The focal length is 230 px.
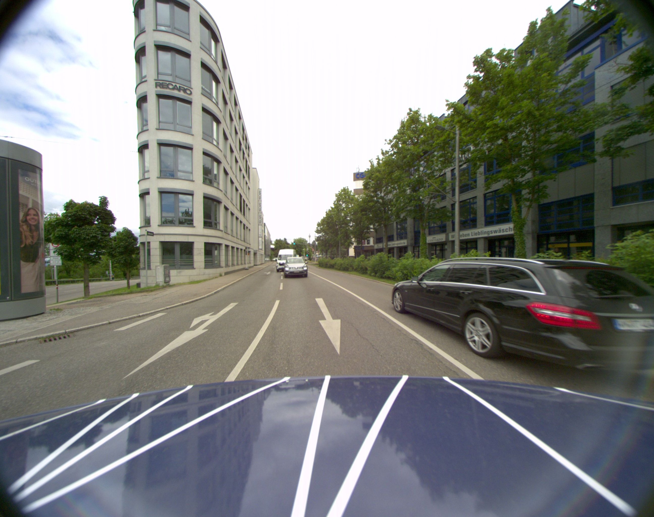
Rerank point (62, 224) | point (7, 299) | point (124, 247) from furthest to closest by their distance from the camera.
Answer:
point (124, 247) > point (62, 224) > point (7, 299)

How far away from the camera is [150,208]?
2014cm

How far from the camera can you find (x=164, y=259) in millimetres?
16502

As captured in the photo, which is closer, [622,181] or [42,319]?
[42,319]

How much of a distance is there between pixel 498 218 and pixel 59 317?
24712mm

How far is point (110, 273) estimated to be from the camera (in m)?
77.6

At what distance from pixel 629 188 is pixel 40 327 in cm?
2365

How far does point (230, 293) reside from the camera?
1131cm

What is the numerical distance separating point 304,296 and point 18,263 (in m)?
8.34

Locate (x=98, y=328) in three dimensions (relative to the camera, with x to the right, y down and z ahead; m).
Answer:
(-5.99, 1.76, 6.00)

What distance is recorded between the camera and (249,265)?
3510 cm

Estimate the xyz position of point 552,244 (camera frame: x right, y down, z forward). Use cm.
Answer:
(1625, -119, 1662)

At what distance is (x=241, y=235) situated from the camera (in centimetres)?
3016

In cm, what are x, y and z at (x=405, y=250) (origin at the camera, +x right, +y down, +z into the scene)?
(1224, -165, 3644)

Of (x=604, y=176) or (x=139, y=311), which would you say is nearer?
(x=139, y=311)

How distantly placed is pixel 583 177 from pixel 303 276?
60.0ft

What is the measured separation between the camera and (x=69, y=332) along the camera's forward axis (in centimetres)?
584

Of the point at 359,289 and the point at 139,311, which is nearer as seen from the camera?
the point at 139,311

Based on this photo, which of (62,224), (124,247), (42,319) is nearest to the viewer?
(42,319)

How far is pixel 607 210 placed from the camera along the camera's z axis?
1190 cm

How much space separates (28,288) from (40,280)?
403mm

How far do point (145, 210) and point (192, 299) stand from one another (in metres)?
12.2

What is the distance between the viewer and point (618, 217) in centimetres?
1152
